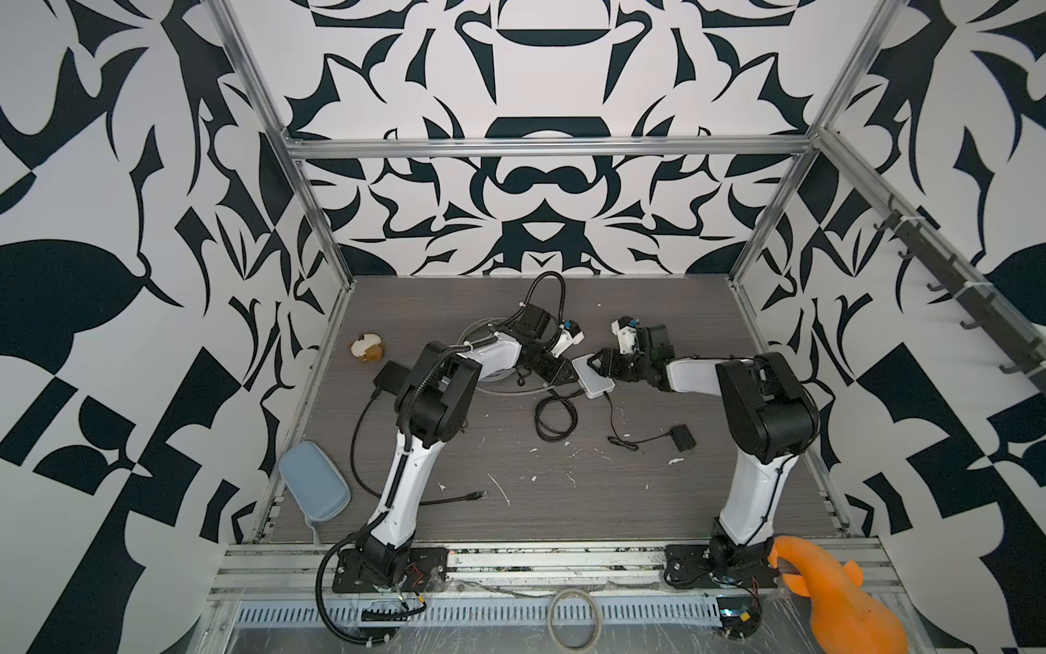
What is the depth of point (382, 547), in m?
0.645
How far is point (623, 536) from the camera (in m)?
0.796
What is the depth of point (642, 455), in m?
0.899
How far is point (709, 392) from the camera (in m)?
0.659
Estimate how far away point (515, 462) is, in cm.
89.2
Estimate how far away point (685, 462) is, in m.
0.887
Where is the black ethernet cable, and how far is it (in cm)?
(480, 495), 83.4 cm
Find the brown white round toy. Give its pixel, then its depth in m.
(369, 347), 1.040 m
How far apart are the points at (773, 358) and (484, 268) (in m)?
0.866
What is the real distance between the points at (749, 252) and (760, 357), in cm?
72.3
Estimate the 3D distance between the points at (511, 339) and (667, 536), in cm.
48.7
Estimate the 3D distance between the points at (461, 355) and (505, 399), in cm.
37.3
